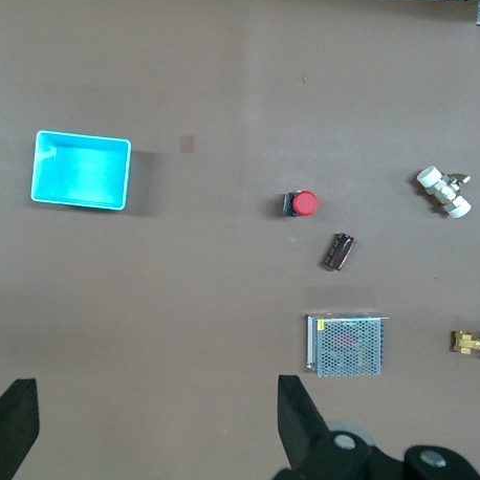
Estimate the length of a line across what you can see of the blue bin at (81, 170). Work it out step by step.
Real size ≈ 14.9 cm
Opposite edges: (34, 165), (128, 175)
Size in the image = √((128 − 34)² + (175 − 165)²) = 95 px
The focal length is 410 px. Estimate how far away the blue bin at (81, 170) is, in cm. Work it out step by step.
Depth = focal length × real size / size in the image = 410 × 14.9 / 95 = 64.3 cm
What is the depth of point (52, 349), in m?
0.70
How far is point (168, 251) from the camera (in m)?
0.70
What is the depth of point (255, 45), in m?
0.69
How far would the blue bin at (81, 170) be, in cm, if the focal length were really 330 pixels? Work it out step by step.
Depth = focal length × real size / size in the image = 330 × 14.9 / 95 = 51.8 cm
